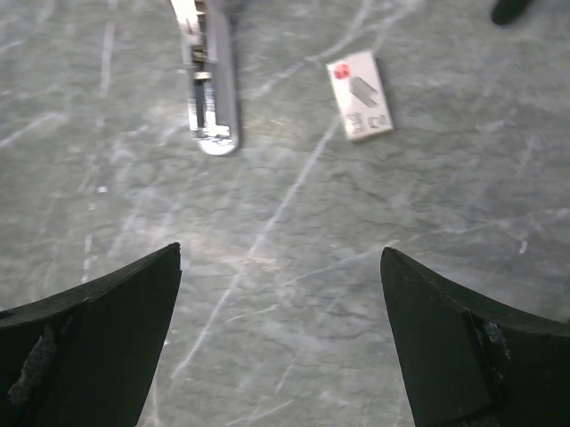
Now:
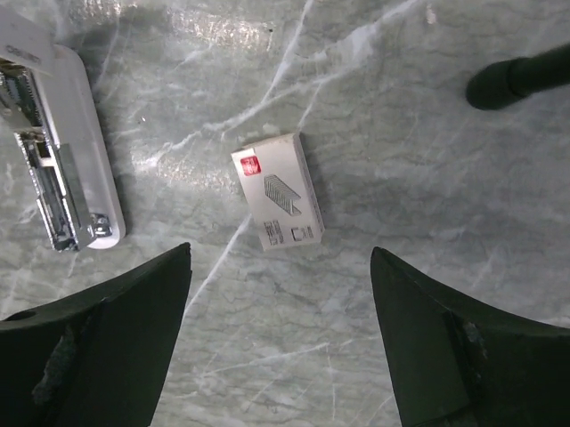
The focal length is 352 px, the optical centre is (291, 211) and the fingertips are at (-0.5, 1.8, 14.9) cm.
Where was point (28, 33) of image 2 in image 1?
out of view
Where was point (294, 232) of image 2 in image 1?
[372, 121]
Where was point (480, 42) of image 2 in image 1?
out of view
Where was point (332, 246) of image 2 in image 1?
[399, 145]
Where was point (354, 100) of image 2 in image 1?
[412, 32]
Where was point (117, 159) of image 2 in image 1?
[239, 88]
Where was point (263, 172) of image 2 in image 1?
[350, 75]
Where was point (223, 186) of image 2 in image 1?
[316, 102]
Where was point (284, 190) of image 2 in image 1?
[365, 88]
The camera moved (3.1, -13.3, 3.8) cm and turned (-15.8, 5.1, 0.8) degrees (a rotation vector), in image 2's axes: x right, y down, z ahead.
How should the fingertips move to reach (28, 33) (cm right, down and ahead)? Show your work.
Match in image 1: out of view, so can't triangulate
Depth: about 14.0 cm
Right of the camera: about -10.6 cm
Down from the camera: about -7.2 cm
Offset = (right, down, depth) - fingertips = (-10.6, -7.2, 14.0) - (-0.5, 1.8, 14.9) = (-10.1, -9.0, -0.9) cm
Is that point where the fingertips would close? no
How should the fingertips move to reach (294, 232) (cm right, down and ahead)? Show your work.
Match in image 1: (372, 121)
Lens distortion: small
Without the rotation = (372, 121) rotated by (15.8, -5.1, -0.8) degrees = (345, 8)
Parallax in y = 8 - 232 = -224 px
Pixels from centre = 8 - 211 = -203 px
Depth = (focal length * move down - pixels from centre * move ahead) / parallax = (352 * (-13.3) - (-203) * 3.8) / (-224) = (-4681.6 - (-771.4)) / (-224) = -3910.2 / (-224) = 17.5 cm
Right of the camera = (x - centre x) * depth / focal length = (294 - 291) * 17.5 / 352 = 0.1 cm
Down from the camera = (y - centre y) * depth / focal length = (232 - 211) * 17.5 / 352 = 1.0 cm
Offset = (right, down, depth) - fingertips = (0.1, 1.0, 17.5) - (-0.5, 1.8, 14.9) = (0.6, -0.8, 2.6) cm
Is that point where the fingertips would close? no
